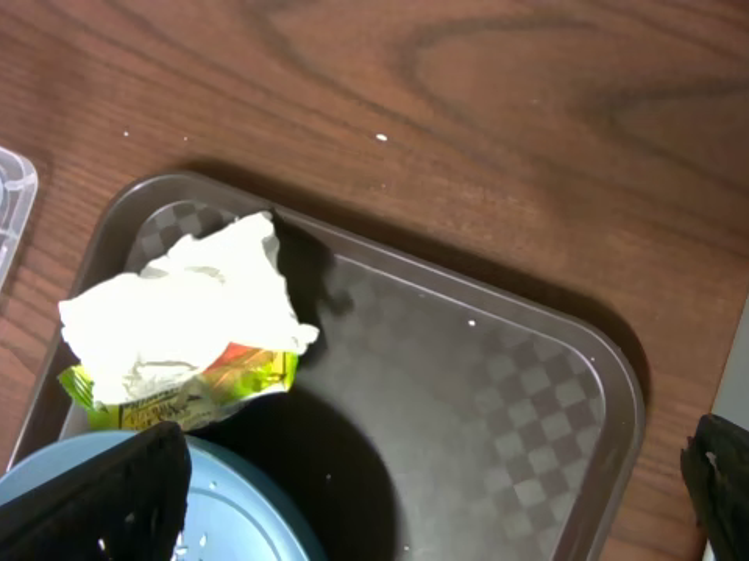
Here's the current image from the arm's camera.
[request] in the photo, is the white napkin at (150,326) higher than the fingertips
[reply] Yes.
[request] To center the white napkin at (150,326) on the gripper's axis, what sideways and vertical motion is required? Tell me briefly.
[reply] Move 13.9cm left and 5.4cm down.
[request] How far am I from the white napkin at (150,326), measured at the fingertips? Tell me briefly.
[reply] 20.7cm away.
